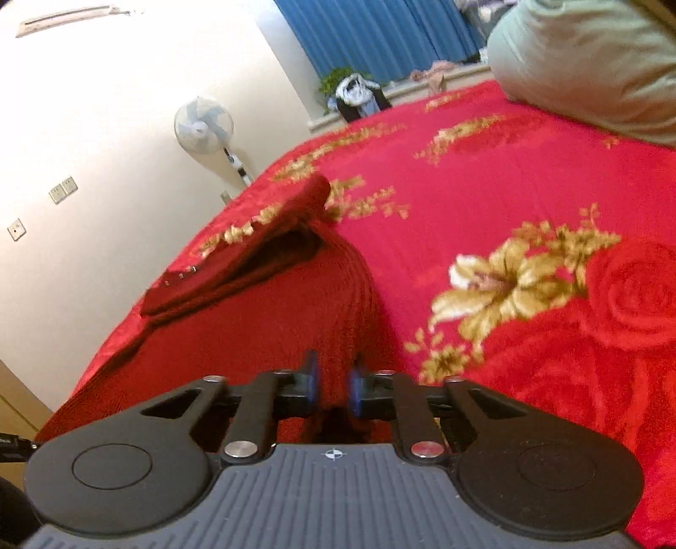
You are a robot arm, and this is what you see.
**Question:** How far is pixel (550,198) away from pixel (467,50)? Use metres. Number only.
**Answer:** 2.374

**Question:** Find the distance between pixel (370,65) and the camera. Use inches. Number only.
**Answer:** 84.3

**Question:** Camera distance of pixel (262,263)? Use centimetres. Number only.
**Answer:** 47.1

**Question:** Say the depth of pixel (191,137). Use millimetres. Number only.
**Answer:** 1849

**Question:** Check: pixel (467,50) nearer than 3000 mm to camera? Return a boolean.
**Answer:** True

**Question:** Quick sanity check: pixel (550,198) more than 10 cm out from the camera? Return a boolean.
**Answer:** True

